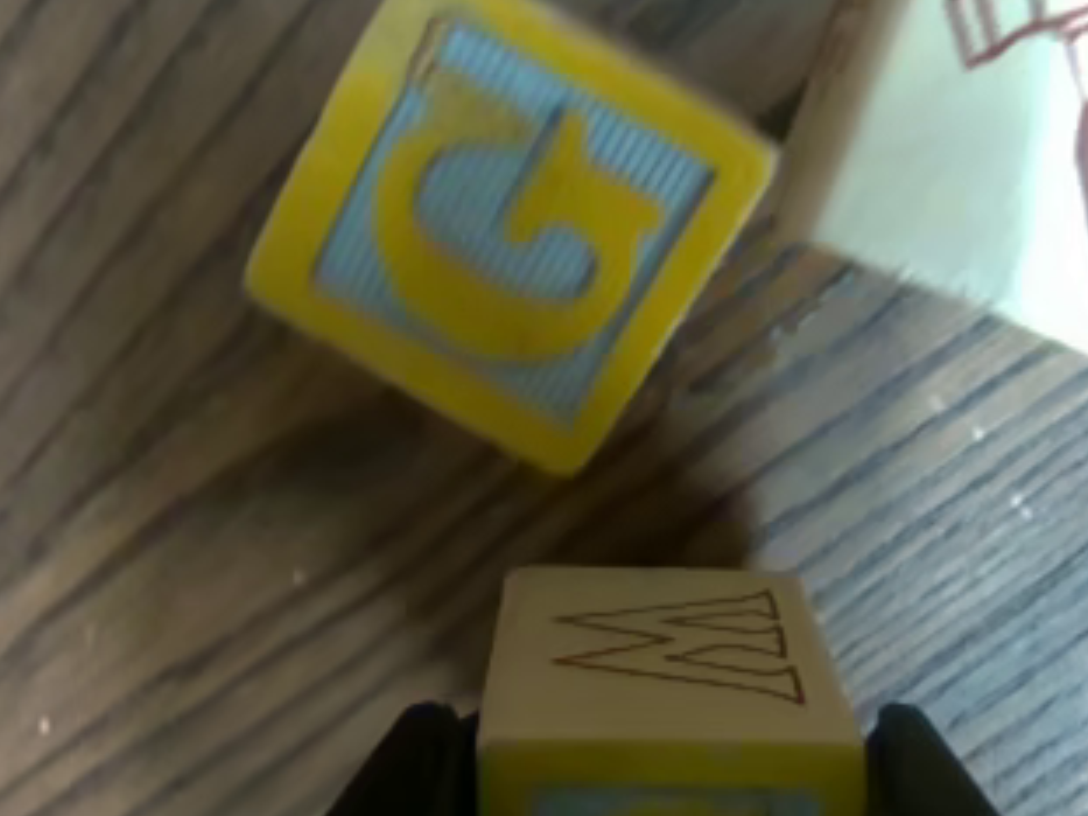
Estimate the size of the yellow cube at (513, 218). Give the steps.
True span ≈ 3.0 cm
Edge pixels: (326, 105), (680, 318)
Span in the image = sqrt((680 - 326)^2 + (318 - 105)^2) = 413 px
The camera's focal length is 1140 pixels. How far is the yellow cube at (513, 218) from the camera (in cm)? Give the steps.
Depth = focal length * true span / span in the image = 1140 * 3.0 / 413 = 8.3 cm
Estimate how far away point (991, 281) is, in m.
0.083
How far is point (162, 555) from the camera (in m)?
0.126
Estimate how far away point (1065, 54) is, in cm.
7.8
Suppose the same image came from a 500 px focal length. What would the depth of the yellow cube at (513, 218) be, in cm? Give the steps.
Depth = focal length * true span / span in the image = 500 * 3.0 / 413 = 3.6 cm
